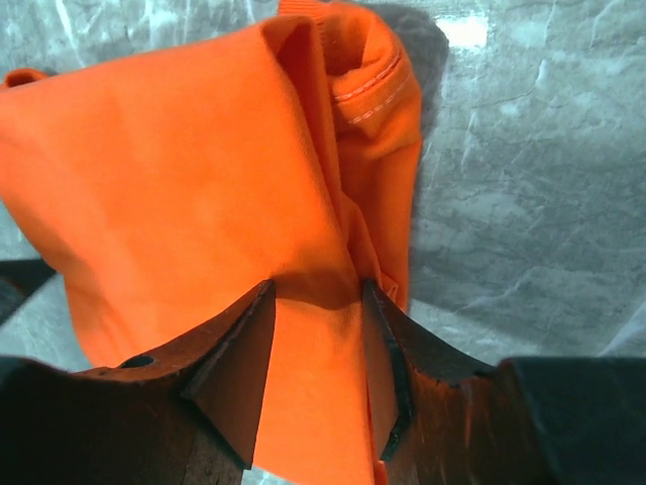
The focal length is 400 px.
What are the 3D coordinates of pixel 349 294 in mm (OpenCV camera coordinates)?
(6, 19, 137)

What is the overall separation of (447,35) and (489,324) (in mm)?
95

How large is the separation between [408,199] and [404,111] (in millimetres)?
30

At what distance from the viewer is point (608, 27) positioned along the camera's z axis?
0.302 feet

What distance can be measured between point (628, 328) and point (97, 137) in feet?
0.609

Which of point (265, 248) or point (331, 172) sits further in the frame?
point (265, 248)

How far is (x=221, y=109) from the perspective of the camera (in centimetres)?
10.9

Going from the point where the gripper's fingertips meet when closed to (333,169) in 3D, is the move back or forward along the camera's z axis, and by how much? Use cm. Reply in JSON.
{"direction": "back", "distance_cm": 3.6}

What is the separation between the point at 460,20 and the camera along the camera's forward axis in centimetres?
10.6

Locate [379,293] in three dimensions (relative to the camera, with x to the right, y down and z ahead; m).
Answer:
(0.015, 0.017, 0.126)

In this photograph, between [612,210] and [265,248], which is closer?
[612,210]

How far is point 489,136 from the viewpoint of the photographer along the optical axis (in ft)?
0.376

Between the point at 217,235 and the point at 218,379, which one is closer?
the point at 218,379

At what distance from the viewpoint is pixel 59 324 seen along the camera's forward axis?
35.5 cm

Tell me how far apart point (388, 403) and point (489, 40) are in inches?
3.72

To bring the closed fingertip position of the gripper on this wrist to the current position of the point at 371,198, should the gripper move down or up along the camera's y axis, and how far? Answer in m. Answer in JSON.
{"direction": "up", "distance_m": 0.032}

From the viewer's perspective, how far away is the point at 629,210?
0.105 meters

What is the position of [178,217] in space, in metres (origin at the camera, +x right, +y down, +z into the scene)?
(-0.058, -0.009, 0.151)

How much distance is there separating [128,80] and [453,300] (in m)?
0.130

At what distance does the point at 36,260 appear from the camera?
0.256 meters

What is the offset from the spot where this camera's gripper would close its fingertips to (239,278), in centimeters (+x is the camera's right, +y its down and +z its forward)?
(-3.0, -0.4, 0.4)

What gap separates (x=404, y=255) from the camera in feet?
0.454

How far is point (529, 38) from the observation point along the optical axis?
100 mm

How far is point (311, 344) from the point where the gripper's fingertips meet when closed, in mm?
22

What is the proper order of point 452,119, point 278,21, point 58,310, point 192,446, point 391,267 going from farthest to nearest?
point 58,310 > point 391,267 > point 452,119 > point 278,21 > point 192,446

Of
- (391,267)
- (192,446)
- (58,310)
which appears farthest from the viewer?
(58,310)

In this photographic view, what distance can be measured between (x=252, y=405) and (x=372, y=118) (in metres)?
0.087
